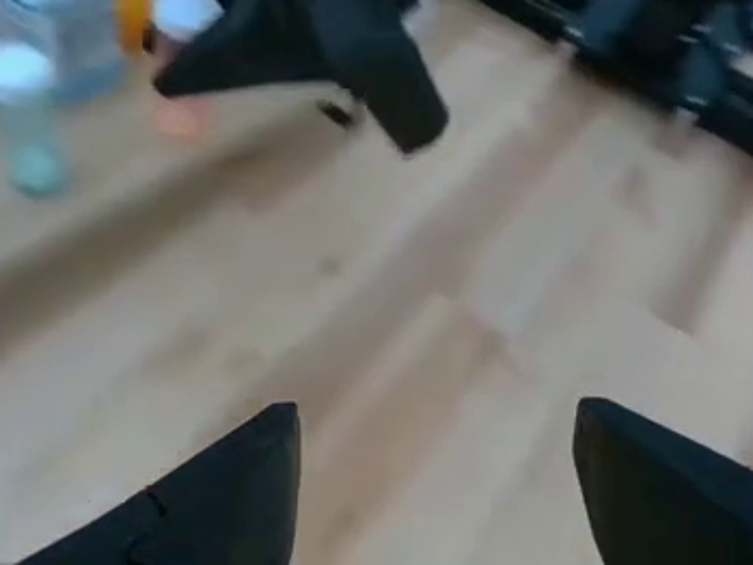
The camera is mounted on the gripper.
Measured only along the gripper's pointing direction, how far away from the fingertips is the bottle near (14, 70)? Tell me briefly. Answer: About 19.1cm, forward only.
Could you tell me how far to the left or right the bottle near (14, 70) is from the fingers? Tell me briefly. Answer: 15.2cm to the left, approximately.
